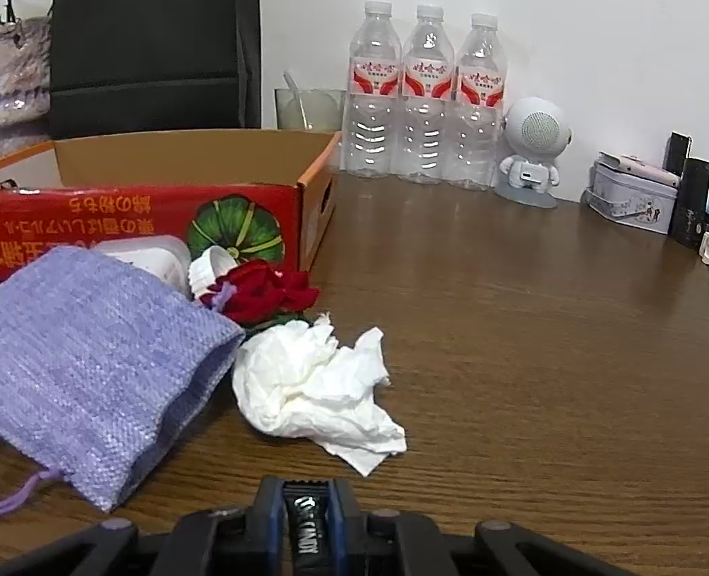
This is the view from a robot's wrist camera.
Weighing pixel (310, 182) against pixel (701, 135) for camera distance, the nearer is pixel (310, 182).
When pixel (699, 110) and pixel (176, 421) are compared by camera distance, the farther is pixel (699, 110).
For pixel (272, 11) versus pixel (89, 165), the deeper object is pixel (272, 11).
Judging by eye, pixel (682, 108) is 58.5 cm from the camera.
